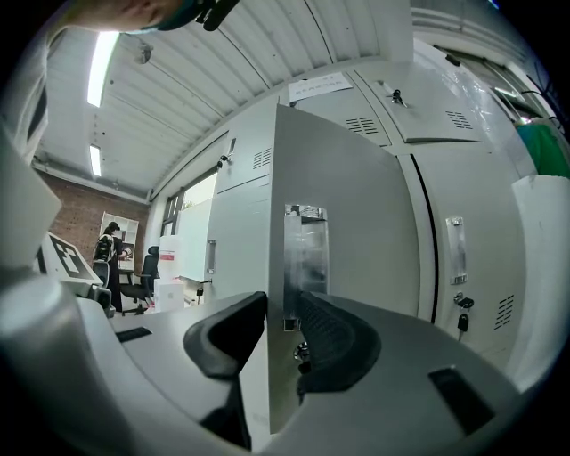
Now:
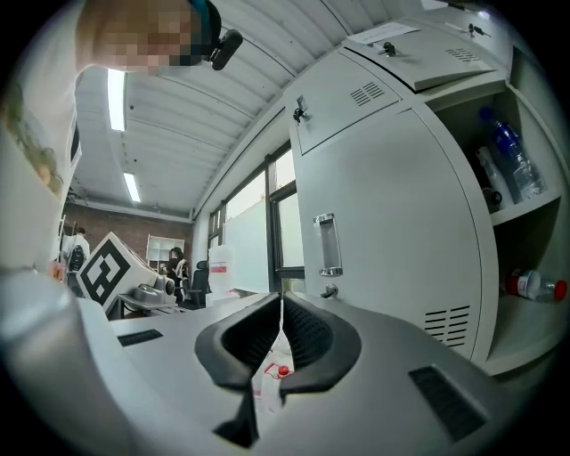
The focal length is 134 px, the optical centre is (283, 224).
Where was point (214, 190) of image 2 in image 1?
[175, 175]
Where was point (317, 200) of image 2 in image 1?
[213, 229]
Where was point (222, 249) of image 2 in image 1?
[172, 239]
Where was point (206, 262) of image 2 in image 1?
[157, 248]
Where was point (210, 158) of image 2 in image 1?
[176, 144]
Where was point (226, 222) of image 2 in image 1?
[182, 210]
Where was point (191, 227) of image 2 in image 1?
[147, 209]
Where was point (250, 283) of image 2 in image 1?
[193, 272]
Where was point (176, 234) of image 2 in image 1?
[131, 214]
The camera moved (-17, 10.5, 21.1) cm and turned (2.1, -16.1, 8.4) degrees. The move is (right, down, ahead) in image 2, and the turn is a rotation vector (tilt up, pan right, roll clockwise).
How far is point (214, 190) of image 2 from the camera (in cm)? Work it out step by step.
Same point in image 1: (175, 175)
Lens distortion: too large to triangulate
Estimated depth ≈ 259.9 cm
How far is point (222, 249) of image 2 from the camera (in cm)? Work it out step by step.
Same point in image 1: (172, 239)
Lens distortion: too large to triangulate
Estimated depth ≈ 130.7 cm
